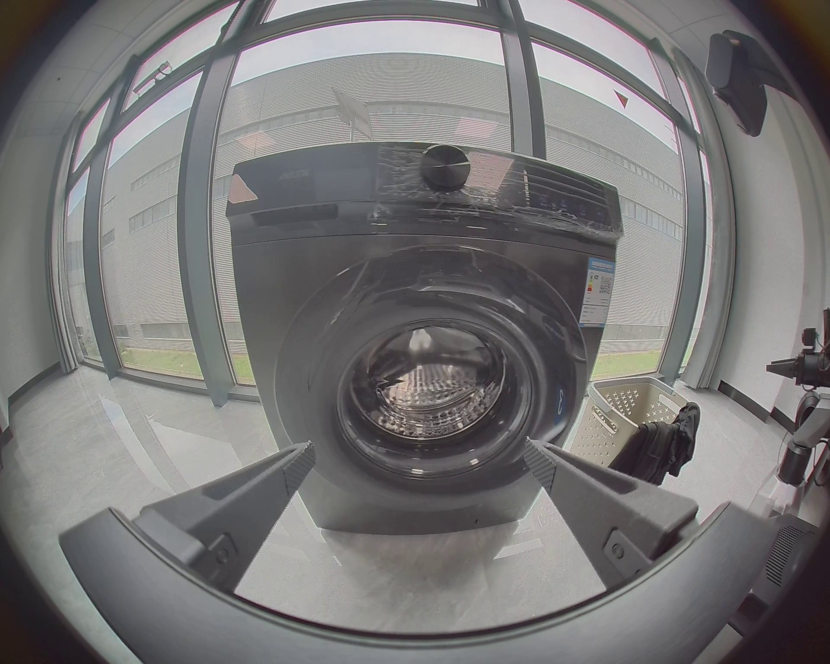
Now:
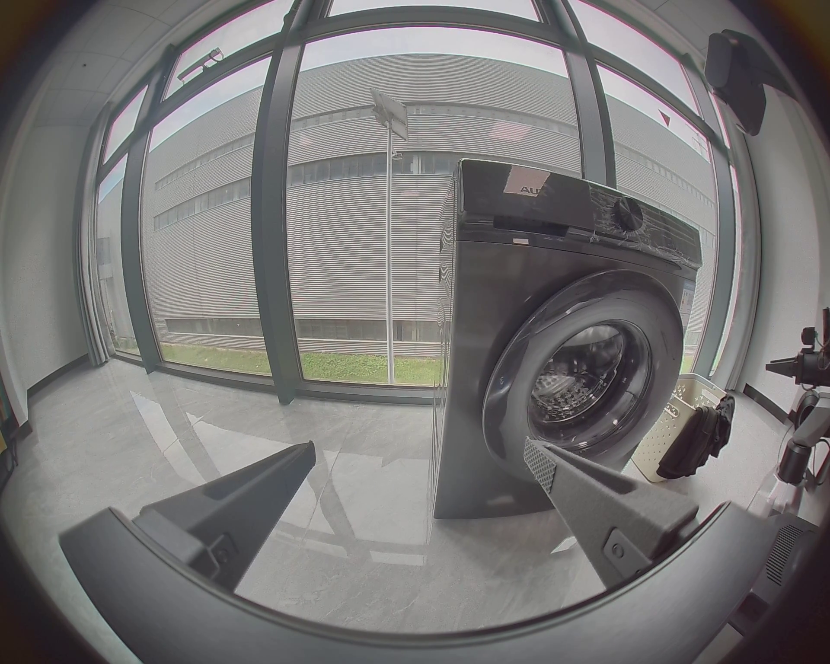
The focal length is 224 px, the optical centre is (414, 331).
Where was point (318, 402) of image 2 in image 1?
[249, 405]
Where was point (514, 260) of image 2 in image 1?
[279, 258]
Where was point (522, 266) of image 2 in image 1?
[288, 264]
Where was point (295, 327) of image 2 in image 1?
[225, 329]
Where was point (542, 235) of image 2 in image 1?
[311, 222]
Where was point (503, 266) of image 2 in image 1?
[272, 266]
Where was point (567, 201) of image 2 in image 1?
[340, 173]
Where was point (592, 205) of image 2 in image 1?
[380, 168]
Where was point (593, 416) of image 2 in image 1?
[473, 437]
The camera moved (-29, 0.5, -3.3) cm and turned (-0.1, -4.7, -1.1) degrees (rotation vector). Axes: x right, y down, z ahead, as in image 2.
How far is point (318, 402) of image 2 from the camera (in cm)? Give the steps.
In image 1: (249, 405)
Lens distortion: too large to triangulate
Depth by eye ≈ 106.2 cm
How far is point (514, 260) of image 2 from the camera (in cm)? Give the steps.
In image 1: (279, 258)
Lens distortion: too large to triangulate
Depth by eye ≈ 29.8 cm
